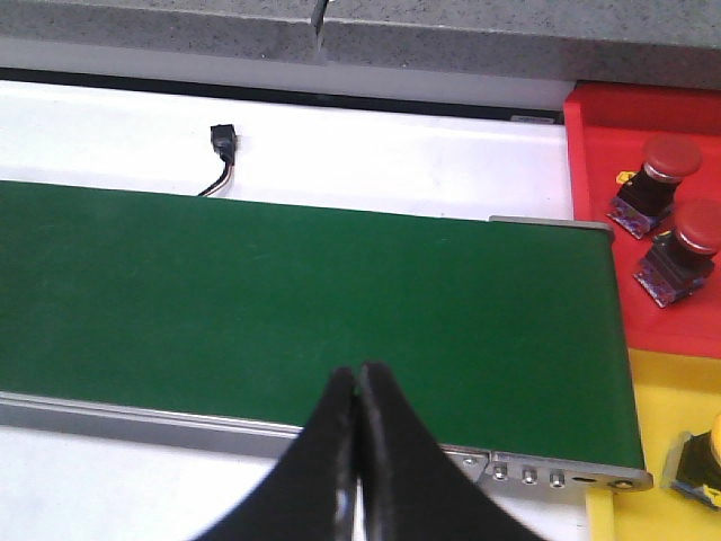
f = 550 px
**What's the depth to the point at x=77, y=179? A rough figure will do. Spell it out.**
Forty-nine centimetres

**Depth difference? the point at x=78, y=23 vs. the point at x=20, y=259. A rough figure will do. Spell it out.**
Thirteen centimetres

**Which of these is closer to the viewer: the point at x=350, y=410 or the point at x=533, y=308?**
The point at x=350, y=410

